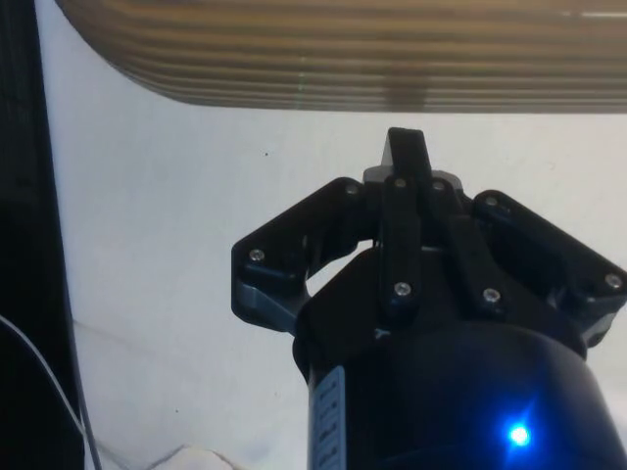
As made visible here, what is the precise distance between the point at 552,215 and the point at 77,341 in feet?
1.678

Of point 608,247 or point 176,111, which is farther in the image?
point 608,247

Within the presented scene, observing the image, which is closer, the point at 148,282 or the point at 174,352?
the point at 148,282

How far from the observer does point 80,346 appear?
673mm

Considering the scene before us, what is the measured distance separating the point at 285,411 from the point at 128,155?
0.384 metres

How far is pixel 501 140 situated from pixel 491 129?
0.047ft

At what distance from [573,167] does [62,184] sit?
44.3 centimetres

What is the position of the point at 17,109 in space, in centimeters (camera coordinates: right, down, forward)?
(-62.9, -28.8, 126.9)

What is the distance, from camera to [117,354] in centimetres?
68.1

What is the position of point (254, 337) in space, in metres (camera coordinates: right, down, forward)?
(-0.067, 0.101, 0.654)

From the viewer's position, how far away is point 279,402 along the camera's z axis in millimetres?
729

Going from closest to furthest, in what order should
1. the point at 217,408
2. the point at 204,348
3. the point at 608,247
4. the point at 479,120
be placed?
the point at 479,120
the point at 608,247
the point at 204,348
the point at 217,408

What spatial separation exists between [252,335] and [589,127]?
0.387m

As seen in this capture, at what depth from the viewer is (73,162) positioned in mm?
519

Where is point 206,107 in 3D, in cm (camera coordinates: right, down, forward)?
(-8.8, -11.1, 48.0)

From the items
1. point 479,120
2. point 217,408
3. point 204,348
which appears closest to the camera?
point 479,120

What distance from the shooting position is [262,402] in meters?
0.731

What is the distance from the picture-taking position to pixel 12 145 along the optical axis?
4.328 feet

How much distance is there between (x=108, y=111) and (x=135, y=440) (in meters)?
0.481

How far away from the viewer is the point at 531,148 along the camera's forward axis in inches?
19.49

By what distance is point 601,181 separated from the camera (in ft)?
1.685

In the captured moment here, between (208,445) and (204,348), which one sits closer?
(204,348)

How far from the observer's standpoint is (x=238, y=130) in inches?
19.40
